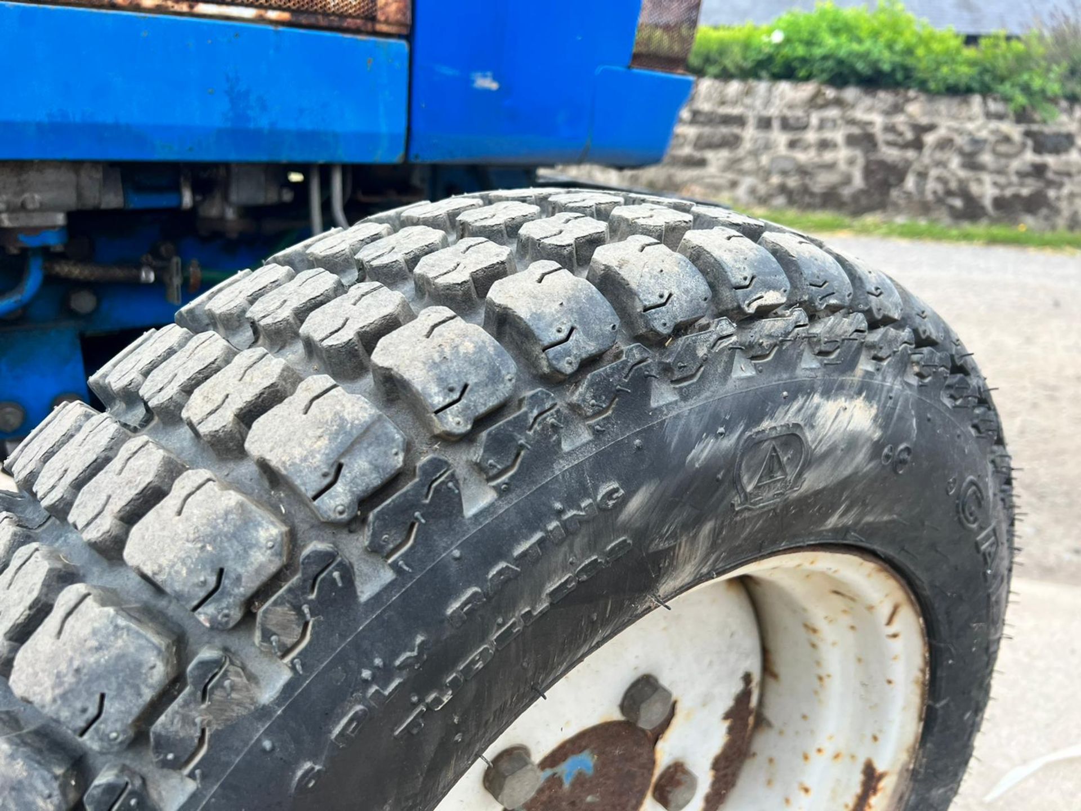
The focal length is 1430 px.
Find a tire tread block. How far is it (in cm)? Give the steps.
Position in the image: (94, 667)
Edges: (49, 615), (142, 715)
Size in the image = √((142 − 49)² + (715 − 615)²) = 137 px
Actual size ≈ 4.6 cm
Depth = focal length × actual size ÷ size in the image = 1430 × 4.6 ÷ 137 = 48.0 cm
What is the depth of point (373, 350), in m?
0.523
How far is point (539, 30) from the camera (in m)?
0.705
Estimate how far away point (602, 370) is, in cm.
52.7
